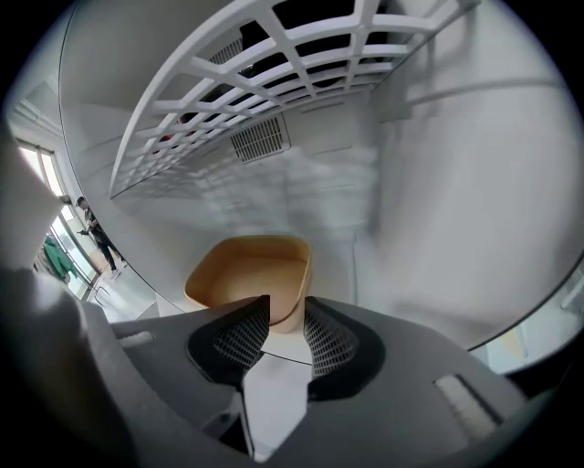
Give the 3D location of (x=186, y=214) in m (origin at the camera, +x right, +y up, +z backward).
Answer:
(-0.219, 0.032, -0.250)

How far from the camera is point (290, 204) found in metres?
0.24

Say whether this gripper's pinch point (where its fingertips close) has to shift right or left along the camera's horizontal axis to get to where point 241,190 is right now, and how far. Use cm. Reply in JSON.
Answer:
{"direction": "left", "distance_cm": 8.7}

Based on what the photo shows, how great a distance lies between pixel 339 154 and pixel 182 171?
299mm

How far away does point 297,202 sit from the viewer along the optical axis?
231mm

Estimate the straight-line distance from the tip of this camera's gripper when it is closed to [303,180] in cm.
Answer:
16.5

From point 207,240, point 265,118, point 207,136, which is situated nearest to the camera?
point 207,136

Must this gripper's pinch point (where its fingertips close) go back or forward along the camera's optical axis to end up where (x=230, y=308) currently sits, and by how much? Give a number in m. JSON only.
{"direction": "back", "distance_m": 0.025}

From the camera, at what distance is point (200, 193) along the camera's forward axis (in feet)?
0.90

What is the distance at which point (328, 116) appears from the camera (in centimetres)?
14.4

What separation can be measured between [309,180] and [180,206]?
259mm

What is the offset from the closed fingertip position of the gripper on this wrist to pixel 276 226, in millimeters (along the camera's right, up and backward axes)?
(-20, 59, -168)

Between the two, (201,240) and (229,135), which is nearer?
(229,135)

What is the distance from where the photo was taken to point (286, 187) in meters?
0.22

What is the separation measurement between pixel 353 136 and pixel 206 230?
0.34m

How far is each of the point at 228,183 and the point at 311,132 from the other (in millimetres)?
176

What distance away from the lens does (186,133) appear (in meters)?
0.10

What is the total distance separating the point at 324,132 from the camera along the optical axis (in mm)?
157

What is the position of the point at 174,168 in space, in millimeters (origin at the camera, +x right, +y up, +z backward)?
(-233, 122, -215)

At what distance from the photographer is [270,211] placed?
25.9cm

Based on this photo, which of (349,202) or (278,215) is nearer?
(349,202)

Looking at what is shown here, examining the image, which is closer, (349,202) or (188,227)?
(349,202)

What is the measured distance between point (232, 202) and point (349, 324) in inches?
11.06

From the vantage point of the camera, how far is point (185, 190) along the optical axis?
244mm

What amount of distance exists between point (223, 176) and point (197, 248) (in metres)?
0.17

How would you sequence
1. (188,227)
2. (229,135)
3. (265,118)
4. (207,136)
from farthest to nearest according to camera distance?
(188,227) → (229,135) → (265,118) → (207,136)

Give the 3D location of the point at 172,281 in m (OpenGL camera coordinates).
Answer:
(-0.232, -0.101, -0.211)
